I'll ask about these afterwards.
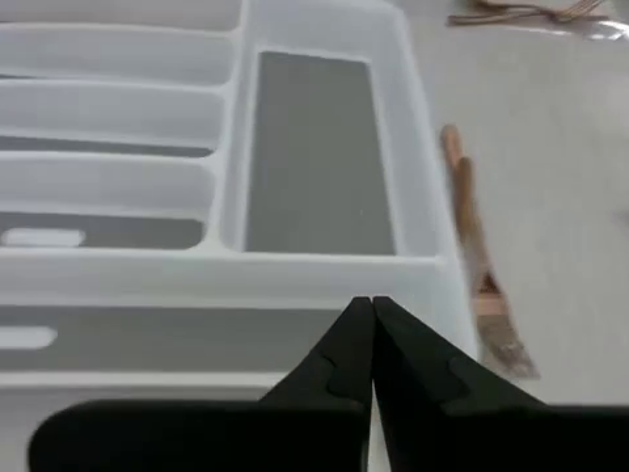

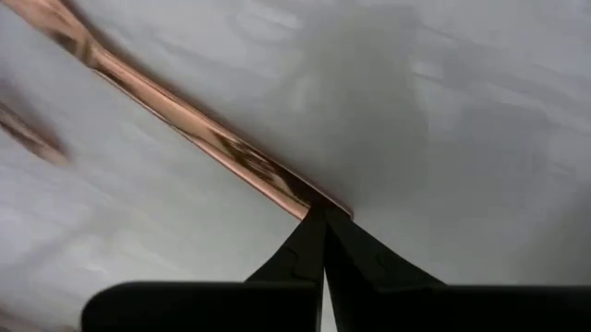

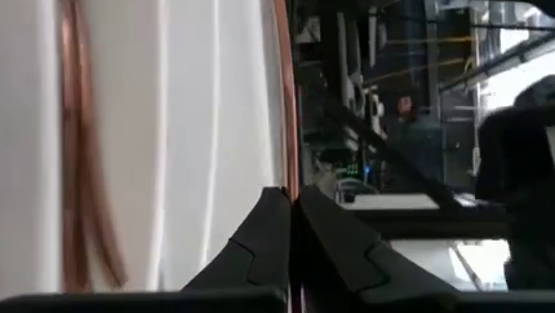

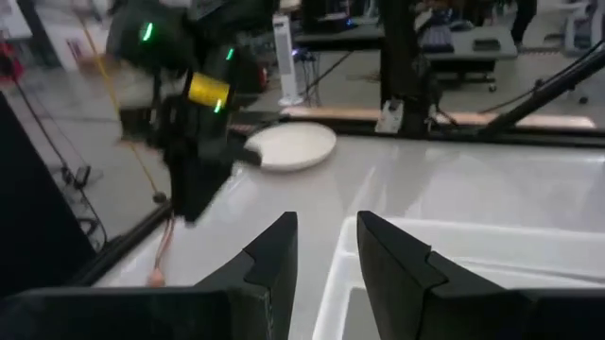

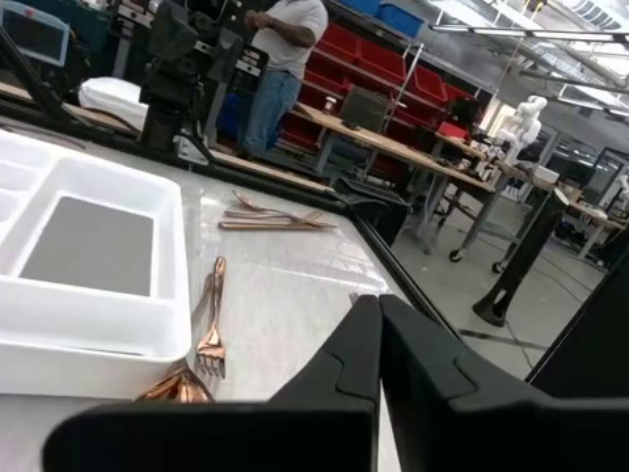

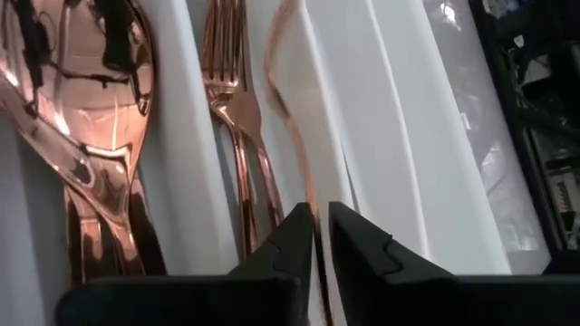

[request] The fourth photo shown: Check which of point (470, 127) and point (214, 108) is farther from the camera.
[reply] point (470, 127)
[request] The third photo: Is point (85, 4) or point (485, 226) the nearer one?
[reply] point (85, 4)
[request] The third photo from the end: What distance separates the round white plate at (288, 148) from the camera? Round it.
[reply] 67 centimeters
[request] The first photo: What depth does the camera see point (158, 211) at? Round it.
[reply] 26 centimeters
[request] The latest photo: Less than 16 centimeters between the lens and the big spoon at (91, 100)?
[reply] yes
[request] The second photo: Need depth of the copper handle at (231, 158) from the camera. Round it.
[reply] 10 centimeters
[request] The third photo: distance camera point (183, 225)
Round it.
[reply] 23 centimeters
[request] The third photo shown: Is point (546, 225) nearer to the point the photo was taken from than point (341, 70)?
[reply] yes
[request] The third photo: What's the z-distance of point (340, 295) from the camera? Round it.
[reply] 7 centimeters
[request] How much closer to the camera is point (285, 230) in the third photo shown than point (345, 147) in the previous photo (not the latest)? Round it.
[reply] 348 centimeters
